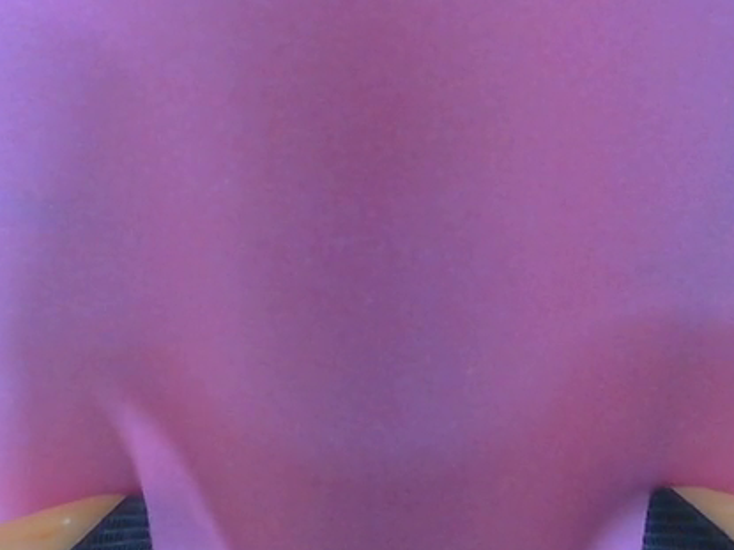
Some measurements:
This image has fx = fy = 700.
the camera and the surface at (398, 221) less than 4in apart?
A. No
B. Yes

B.

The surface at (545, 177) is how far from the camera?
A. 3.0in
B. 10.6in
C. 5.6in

A.

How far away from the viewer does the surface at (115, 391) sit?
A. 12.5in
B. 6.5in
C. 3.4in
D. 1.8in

C.

